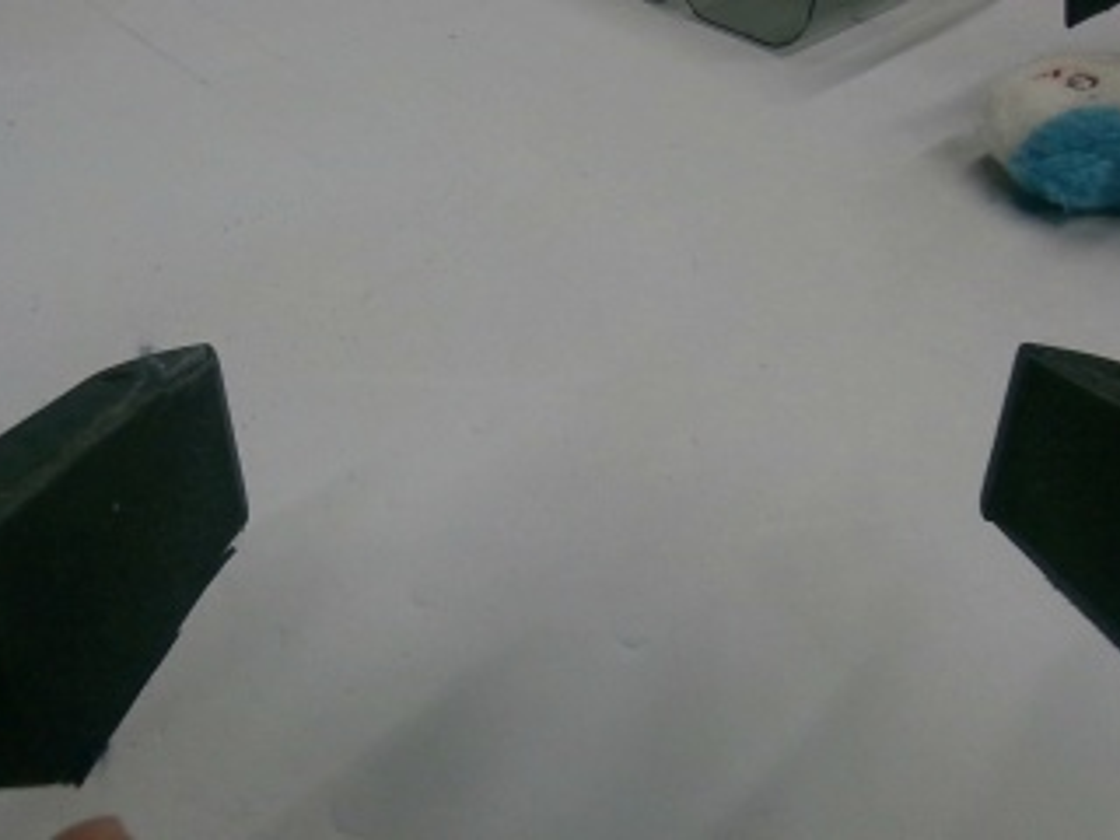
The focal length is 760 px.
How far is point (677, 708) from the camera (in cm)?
12.3
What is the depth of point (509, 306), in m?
0.187
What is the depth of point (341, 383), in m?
0.166
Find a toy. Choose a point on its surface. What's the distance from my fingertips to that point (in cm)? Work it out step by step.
Where the fingertips would meet: pixel (608, 387), depth ≈ 10.8 cm
Toy: pixel (1100, 127), depth ≈ 21.0 cm
Forward = object depth − fingertip depth = 21.0 − 10.8 = 10.2 cm
Right of the fingertips ≈ 14.2 cm
Down from the fingertips ≈ -7.7 cm
Distance = √(forward² + right² + down²) = √(10.2² + 14.2² + (-7.7)²) = 19.1 cm
